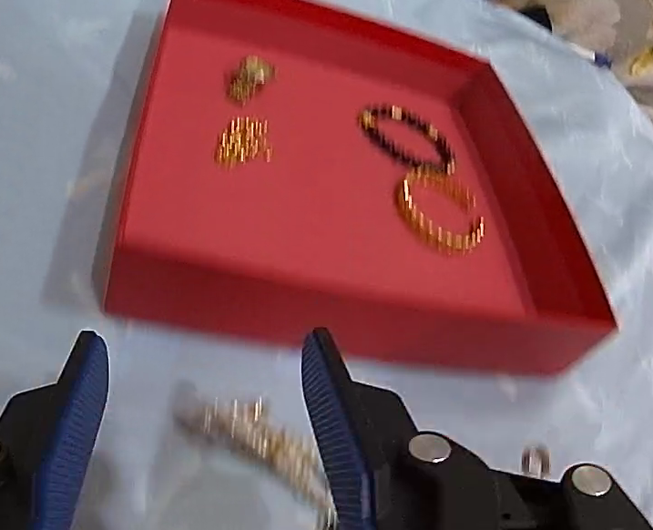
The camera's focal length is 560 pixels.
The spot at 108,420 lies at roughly 183 millimeters from the camera.
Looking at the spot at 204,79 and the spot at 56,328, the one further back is the spot at 204,79.
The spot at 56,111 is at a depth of 262 millimeters.
